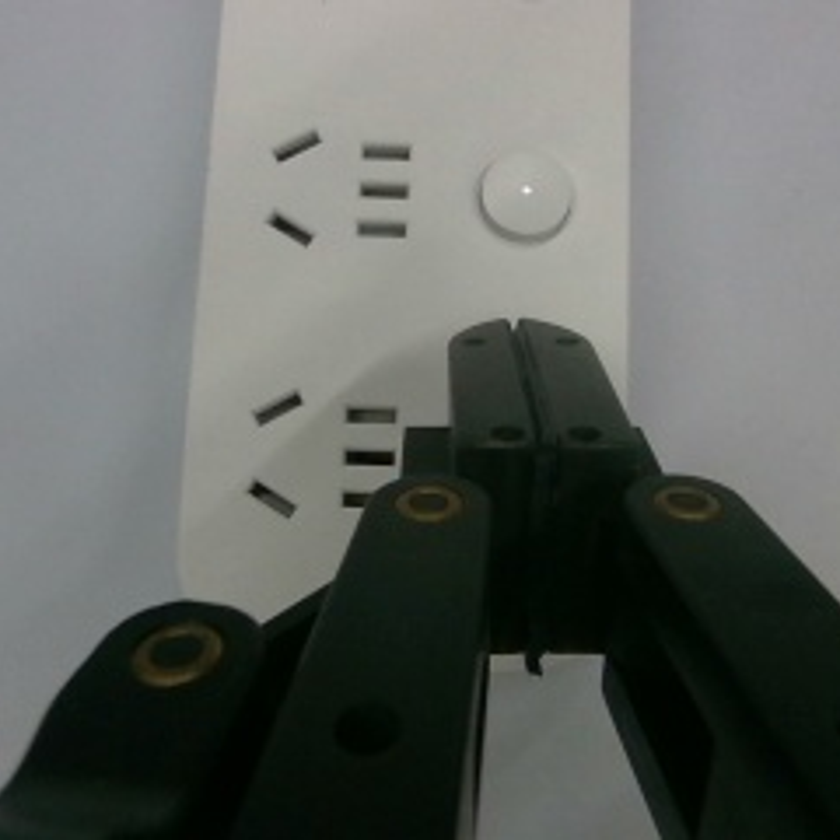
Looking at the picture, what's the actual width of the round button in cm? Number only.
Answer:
1.5
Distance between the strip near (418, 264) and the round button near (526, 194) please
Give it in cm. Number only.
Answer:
2.1
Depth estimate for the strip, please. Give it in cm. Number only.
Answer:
12.3
